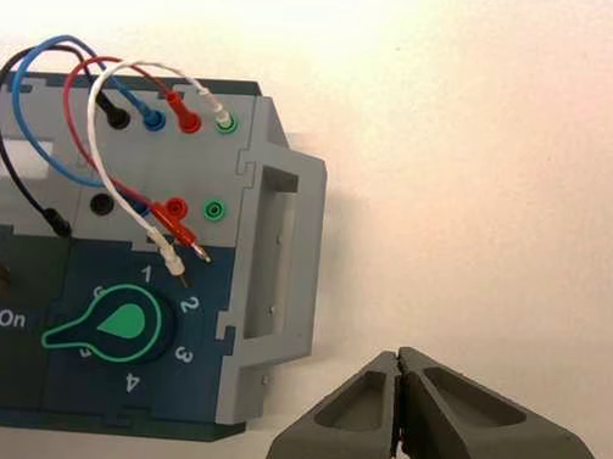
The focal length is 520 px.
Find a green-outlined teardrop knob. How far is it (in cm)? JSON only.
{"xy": [121, 329], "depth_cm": 27.2}
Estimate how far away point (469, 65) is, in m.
0.420
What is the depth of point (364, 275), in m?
0.385
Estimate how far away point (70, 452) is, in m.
0.364
